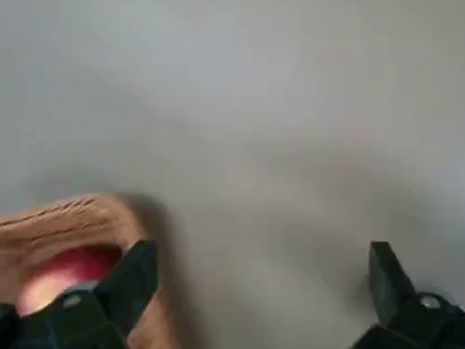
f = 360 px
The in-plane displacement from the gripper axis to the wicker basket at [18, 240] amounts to 0.28 meters to the left and 0.10 meters down.
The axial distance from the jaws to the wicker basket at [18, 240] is 0.21 meters.
